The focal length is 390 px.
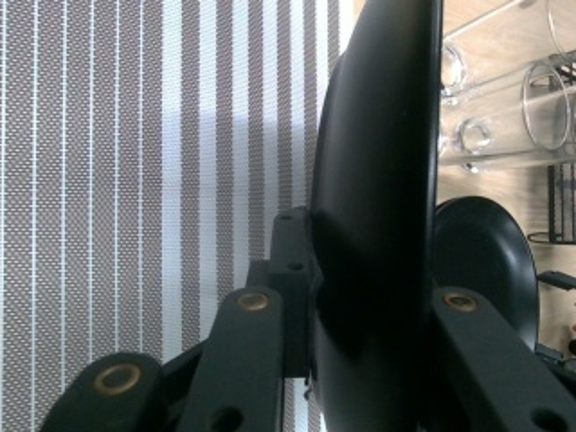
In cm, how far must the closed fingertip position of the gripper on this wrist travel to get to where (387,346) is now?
4.6

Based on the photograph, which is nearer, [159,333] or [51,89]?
[51,89]

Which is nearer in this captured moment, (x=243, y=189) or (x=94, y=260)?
(x=94, y=260)

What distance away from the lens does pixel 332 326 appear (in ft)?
0.261

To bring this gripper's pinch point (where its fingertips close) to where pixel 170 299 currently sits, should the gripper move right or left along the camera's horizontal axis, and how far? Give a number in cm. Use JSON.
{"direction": "left", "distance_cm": 8.1}

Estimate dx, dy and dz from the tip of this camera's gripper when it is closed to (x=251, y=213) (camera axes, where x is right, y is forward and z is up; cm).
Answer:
(-3.5, 14.4, 0.9)

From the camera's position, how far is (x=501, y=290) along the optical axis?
385mm

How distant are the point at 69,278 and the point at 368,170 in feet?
0.621

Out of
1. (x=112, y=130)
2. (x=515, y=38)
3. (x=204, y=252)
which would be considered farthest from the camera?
(x=515, y=38)

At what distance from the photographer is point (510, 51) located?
1.451 ft

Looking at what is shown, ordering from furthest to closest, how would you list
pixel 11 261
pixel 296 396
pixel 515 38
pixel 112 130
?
pixel 515 38 > pixel 296 396 > pixel 112 130 > pixel 11 261

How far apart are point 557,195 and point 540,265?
0.305ft

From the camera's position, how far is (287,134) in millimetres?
278

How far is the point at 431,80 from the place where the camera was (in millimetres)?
65

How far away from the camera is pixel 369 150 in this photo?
7.1cm

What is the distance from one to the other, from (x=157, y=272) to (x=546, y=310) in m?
0.472

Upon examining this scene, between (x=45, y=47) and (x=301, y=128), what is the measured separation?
0.160 m

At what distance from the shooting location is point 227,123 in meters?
0.253

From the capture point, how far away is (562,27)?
516 millimetres

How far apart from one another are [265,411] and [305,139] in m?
0.251

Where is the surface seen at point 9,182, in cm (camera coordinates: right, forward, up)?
(-13.6, 19.2, 1.6)

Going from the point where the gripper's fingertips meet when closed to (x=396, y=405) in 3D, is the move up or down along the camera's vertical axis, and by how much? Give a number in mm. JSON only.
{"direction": "down", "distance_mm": 28}

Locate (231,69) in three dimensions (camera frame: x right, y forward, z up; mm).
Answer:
(-37, 256, 96)

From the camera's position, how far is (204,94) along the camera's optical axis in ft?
0.805

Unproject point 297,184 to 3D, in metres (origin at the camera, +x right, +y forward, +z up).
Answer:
(0.007, 0.281, 0.023)

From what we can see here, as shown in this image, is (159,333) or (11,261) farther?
(159,333)

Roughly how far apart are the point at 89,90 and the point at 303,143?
141 millimetres
